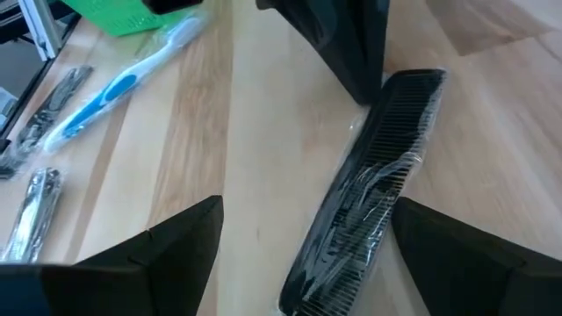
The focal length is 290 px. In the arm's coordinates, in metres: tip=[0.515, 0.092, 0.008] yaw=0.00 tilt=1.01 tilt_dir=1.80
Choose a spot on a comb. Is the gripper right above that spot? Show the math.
Comb: pixel (336, 257)
Going straight down, the gripper lands at: (318, 223)
Error right in the image: about 0.006 m
Error up in the image: about -0.015 m
Image right, in the arm's axes = (cos(yaw), sin(yaw)) = (cos(0.00), sin(0.00)) = (1.000, 0.000)
Image up, in the arm's axes = (-sin(yaw), cos(yaw)) = (0.000, 1.000)
Move = error right * image right + error up * image up = 0.006 * (1.000, 0.000) + (-0.015) * (0.000, 1.000) = (0.006, -0.015) m
New position = tip + move = (0.515, 0.092) + (0.006, -0.015) = (0.521, 0.077) m
Distance to move = sqrt(0.006^2 + (-0.015)^2) = 0.016 m
Lined up (within 0.02 m)? 0.016 < 0.02, so yes
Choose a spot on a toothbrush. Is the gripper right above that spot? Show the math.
Toothbrush: pixel (184, 32)
Going straight down, the gripper lands at: (318, 223)
Error right in the image: about -0.099 m
Error up in the image: about 0.177 m
Image right, in the arm's axes = (cos(yaw), sin(yaw)) = (cos(0.00), sin(0.00)) = (1.000, 0.000)
Image up, in the arm's axes = (-sin(yaw), cos(yaw)) = (0.000, 1.000)
Move = error right * image right + error up * image up = -0.099 * (1.000, 0.000) + 0.177 * (0.000, 1.000) = (-0.099, 0.177) m
New position = tip + move = (0.515, 0.092) + (-0.099, 0.177) = (0.416, 0.269) m
Distance to move = sqrt((-0.099)^2 + 0.177^2) = 0.203 m
Lined up (within 0.02 m)? 0.203 >= 0.02, so no
